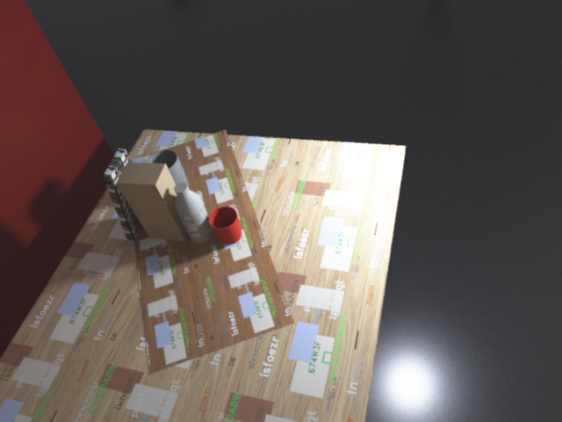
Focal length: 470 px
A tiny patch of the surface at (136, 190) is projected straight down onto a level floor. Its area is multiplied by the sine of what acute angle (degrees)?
0
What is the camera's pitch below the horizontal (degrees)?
50
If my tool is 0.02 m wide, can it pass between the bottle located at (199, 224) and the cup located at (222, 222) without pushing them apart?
No
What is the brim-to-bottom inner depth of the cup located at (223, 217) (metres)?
0.07
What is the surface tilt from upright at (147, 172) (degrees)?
90
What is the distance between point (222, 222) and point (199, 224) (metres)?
0.07
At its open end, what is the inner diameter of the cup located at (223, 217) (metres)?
0.06
